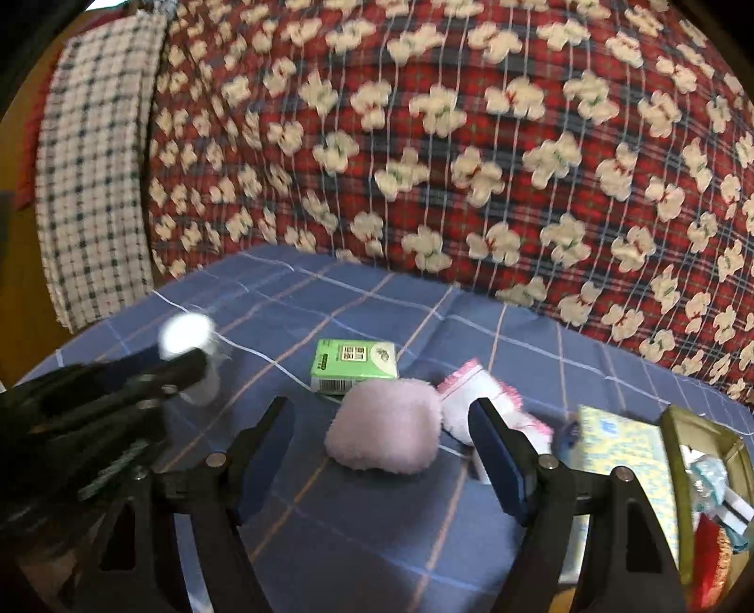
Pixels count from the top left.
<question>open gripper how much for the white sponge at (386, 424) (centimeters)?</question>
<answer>roughly 6.8 centimeters</answer>
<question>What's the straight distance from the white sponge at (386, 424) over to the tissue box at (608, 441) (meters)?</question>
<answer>roughly 0.152 meters</answer>
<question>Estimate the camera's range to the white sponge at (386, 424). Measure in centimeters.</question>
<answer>roughly 16.4 centimeters</answer>
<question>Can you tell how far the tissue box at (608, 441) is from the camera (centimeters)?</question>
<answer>roughly 13.6 centimeters</answer>
